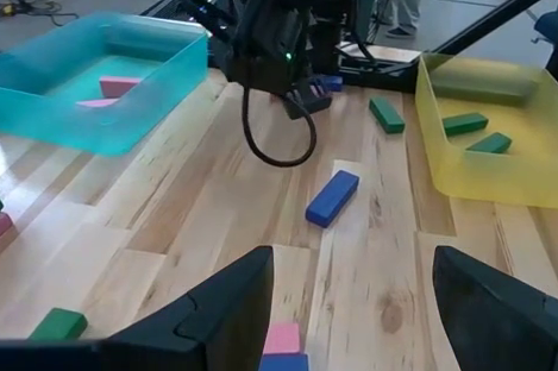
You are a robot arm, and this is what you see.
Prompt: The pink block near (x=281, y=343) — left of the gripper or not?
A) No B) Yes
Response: B)

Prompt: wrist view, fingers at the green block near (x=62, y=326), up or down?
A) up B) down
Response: B)

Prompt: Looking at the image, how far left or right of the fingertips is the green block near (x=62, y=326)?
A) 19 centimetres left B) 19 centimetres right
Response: A)

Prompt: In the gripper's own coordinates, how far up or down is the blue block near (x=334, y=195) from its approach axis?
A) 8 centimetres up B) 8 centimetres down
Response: B)

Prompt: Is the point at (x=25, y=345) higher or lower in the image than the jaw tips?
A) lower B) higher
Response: A)

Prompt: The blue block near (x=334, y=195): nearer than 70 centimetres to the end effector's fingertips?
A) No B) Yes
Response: B)

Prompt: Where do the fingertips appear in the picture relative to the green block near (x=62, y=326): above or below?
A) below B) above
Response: B)

